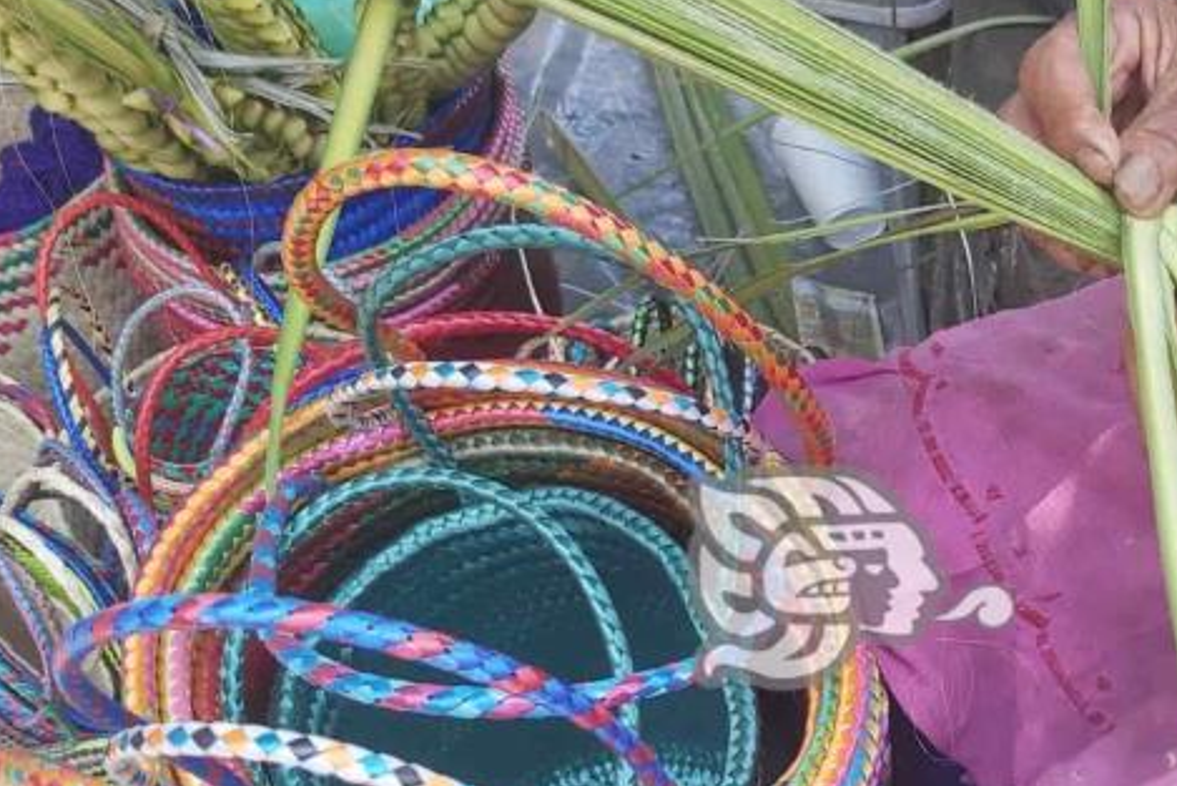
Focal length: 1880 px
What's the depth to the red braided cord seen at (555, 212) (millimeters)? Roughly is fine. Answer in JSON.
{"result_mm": 674}
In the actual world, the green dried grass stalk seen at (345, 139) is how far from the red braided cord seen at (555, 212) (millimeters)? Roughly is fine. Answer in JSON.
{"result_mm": 77}
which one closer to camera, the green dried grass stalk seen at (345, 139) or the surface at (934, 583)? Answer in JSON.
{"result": "green dried grass stalk seen at (345, 139)"}
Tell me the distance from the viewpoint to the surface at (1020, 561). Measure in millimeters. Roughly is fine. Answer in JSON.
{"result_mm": 854}
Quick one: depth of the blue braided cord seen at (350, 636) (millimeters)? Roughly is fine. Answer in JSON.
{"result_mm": 625}
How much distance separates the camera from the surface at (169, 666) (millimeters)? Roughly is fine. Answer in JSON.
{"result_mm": 761}
